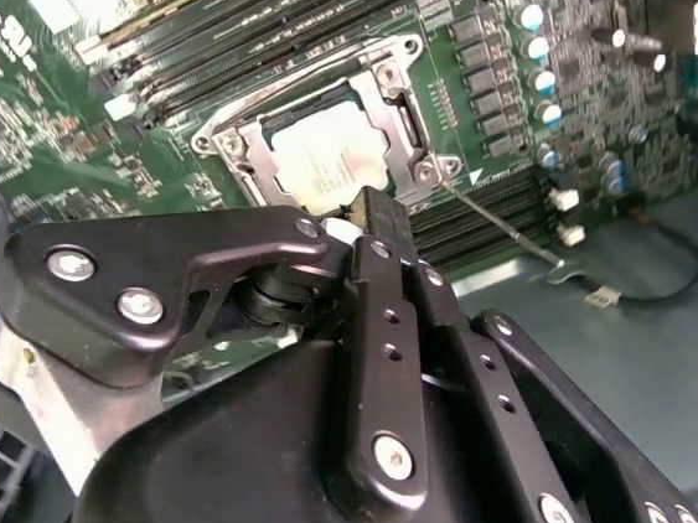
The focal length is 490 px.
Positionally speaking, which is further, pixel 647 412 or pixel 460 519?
pixel 647 412

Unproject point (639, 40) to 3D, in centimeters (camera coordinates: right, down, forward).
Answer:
(11.7, -8.9, 19.6)

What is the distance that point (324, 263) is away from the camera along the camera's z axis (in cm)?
11.2

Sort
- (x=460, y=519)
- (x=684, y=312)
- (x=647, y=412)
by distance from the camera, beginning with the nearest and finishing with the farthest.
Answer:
1. (x=460, y=519)
2. (x=647, y=412)
3. (x=684, y=312)

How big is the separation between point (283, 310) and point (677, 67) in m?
0.201

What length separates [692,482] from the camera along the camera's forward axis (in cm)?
15.3

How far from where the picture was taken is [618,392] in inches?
7.20

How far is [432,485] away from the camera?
0.070 m

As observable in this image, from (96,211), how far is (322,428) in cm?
19.1

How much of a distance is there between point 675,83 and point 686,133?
0.023 metres

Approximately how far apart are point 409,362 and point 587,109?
179 mm

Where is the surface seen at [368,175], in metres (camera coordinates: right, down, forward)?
(0.008, -0.037, 0.212)

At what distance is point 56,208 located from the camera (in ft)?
0.713

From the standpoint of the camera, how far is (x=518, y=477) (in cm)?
6.8

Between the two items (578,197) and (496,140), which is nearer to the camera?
(496,140)

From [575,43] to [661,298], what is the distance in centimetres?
10.8

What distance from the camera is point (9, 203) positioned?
8.44 inches

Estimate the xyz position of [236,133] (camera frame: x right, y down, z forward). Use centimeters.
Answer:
(-4.6, -5.3, 20.0)

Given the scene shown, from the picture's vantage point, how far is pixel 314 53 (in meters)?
0.188

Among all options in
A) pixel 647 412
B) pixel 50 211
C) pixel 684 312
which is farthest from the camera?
pixel 50 211

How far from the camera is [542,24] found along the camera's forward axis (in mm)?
190

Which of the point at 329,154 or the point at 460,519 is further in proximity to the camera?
the point at 329,154

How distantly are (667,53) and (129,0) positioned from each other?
0.694 ft
